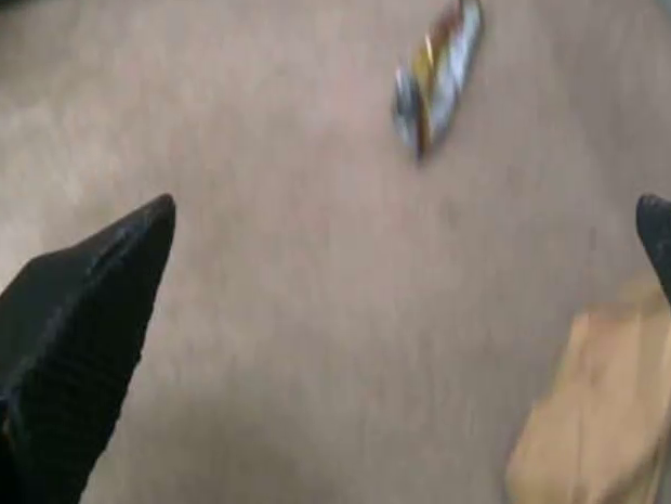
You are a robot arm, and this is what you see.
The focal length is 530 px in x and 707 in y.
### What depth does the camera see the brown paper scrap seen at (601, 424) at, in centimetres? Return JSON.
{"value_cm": 34.6}

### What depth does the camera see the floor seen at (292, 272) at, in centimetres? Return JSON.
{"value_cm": 48.6}

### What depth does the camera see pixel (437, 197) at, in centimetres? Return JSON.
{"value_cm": 49.6}

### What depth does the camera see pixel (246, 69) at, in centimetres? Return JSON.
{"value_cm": 65.8}

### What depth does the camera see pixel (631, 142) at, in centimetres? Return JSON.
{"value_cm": 46.9}

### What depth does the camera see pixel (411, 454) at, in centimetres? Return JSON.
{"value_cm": 38.0}

